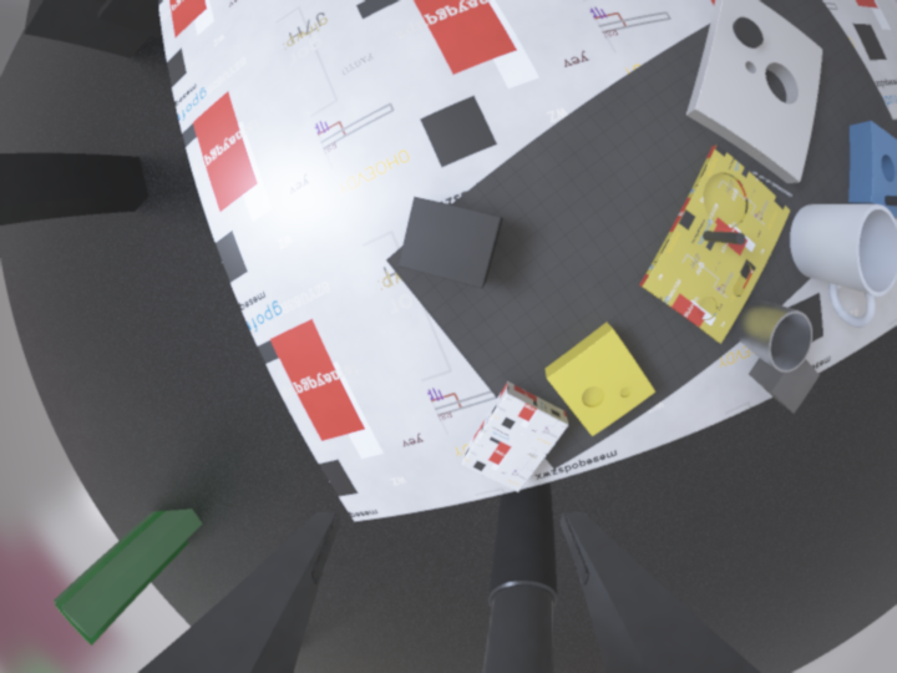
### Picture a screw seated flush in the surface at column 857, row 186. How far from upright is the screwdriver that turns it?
90 deg.

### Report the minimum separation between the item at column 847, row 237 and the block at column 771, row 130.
1.2 in.

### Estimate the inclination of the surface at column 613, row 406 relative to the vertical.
90 deg.

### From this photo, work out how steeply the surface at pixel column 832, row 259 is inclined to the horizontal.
90 deg.

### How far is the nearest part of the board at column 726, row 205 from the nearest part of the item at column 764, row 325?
0.2 in.

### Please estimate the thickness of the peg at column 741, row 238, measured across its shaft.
0.4 in.

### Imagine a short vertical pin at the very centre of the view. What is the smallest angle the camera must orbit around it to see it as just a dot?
19 deg.

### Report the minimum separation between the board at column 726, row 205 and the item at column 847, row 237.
0.6 in.

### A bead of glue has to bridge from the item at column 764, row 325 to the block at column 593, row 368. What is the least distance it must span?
4.0 in.

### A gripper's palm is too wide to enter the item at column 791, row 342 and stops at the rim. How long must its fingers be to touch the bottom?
2.5 in.

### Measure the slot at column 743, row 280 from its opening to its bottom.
0.2 in.

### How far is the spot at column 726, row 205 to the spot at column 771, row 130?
3.5 in.

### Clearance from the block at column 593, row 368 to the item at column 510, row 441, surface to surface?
0.4 in.

